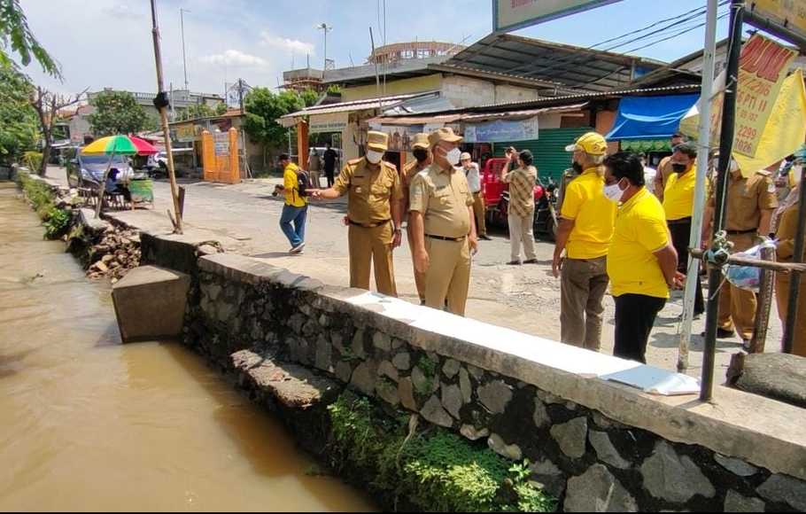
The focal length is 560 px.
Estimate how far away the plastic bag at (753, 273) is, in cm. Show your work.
Opposite edges: (766, 239), (744, 290)
Actual size ≈ 29.9 cm
Size in pixels = √((766 − 744)² + (290 − 239)²) = 56 px
Distance from the camera = focal length × actual size / size in pixels = 560 × 29.9 / 56 = 299.0 cm
